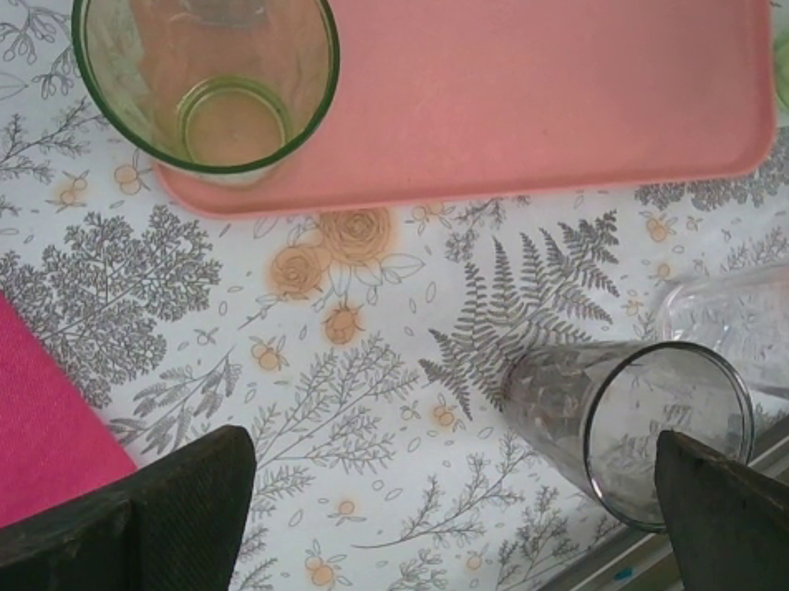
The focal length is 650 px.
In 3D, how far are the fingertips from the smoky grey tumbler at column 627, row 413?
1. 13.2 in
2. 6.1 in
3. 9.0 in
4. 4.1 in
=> 2
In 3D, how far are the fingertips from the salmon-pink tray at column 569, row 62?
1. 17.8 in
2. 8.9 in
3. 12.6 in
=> 3
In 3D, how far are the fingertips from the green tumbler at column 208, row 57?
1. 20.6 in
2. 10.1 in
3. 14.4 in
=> 2
